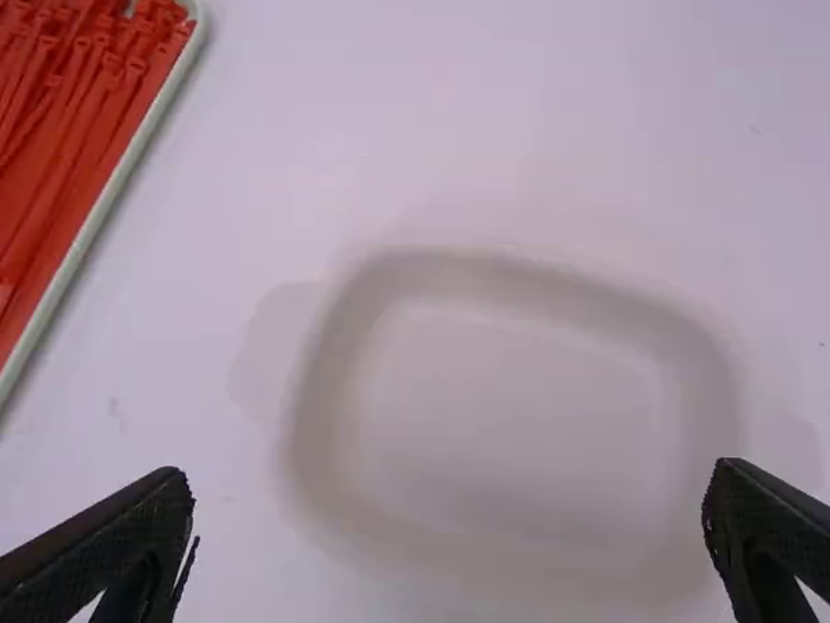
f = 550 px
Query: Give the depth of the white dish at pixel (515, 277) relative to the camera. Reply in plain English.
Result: Looks like 0.258 metres.
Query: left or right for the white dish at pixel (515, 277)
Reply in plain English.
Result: For the white dish at pixel (515, 277), it's right.
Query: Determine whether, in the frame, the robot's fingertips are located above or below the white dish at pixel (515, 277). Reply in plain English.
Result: In the frame, the robot's fingertips are below the white dish at pixel (515, 277).
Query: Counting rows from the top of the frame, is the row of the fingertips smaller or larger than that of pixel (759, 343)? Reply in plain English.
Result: The row number is larger for the fingertips.
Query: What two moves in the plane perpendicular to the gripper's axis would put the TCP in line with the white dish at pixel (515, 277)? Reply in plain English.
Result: It's 0.031 metres to the right and 0.032 metres down in the gripper's frame.
